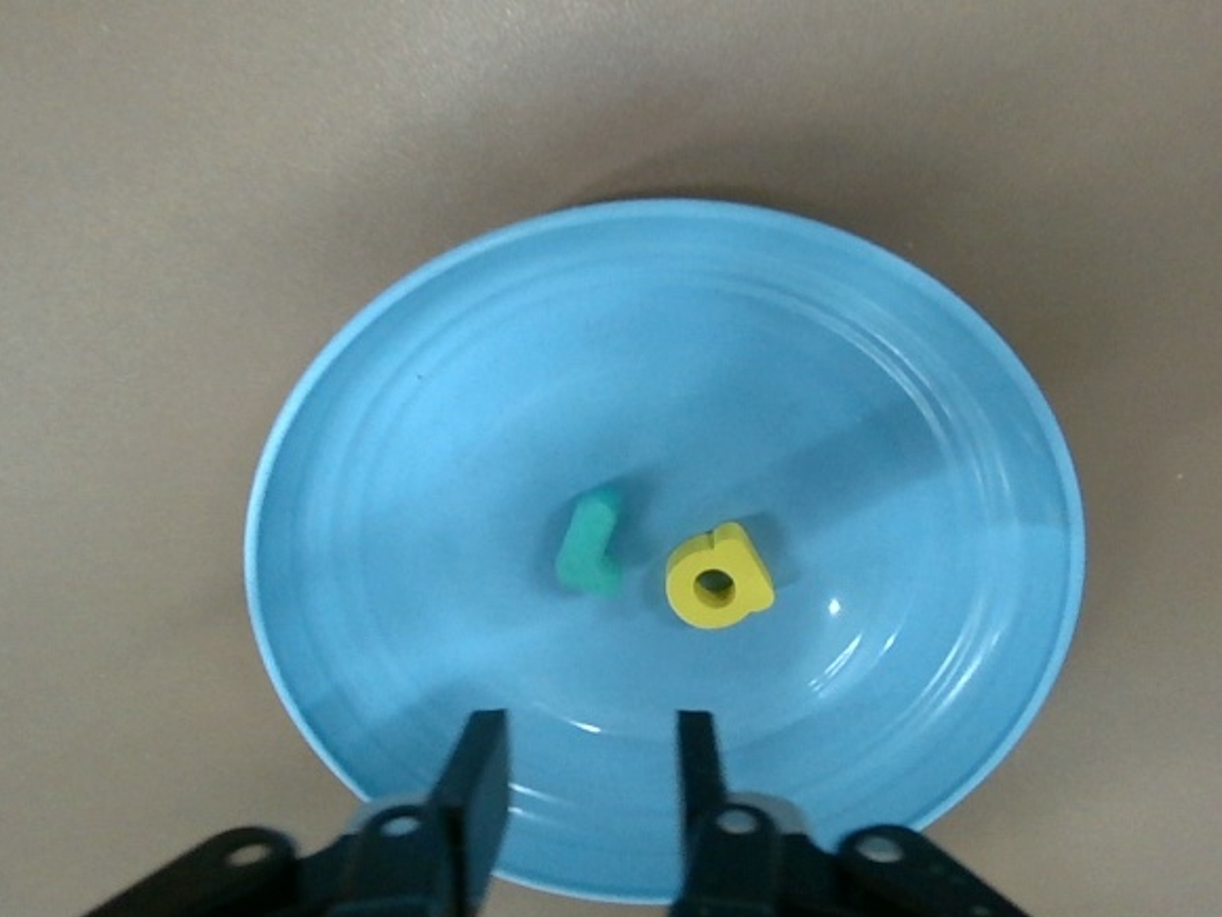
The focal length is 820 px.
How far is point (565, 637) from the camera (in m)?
0.220
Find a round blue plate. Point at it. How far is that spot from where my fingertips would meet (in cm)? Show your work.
Where the fingertips would meet: pixel (589, 756), depth: about 16.4 cm
Round blue plate: pixel (749, 365), depth: about 18.9 cm
Ahead = object depth - fingertip depth = 18.9 - 16.4 = 2.5 cm
Right of the fingertips: about 3.5 cm
Down from the fingertips: about -8.1 cm
Distance = sqrt(ahead^2 + right^2 + down^2) = sqrt(2.5^2 + 3.5^2 + (-8.1)^2) = 9.2 cm
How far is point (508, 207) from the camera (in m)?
0.181
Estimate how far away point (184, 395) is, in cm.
19.8
